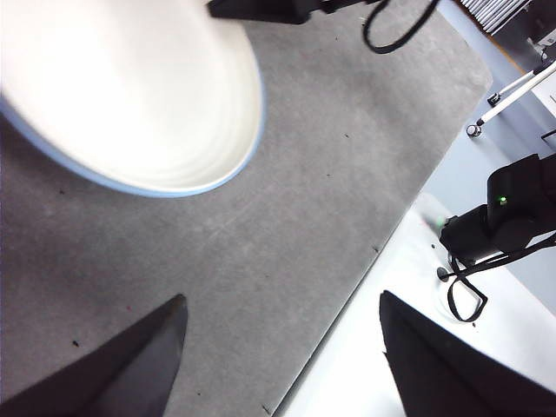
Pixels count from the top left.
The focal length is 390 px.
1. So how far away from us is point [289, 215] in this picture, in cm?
42.9 cm.
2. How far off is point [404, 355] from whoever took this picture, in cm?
10.0 cm.
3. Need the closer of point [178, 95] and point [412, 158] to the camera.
Point [178, 95].
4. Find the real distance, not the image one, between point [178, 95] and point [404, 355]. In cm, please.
27.1 cm.
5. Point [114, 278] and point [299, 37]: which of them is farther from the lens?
Point [299, 37].
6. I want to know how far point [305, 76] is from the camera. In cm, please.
54.0 cm.
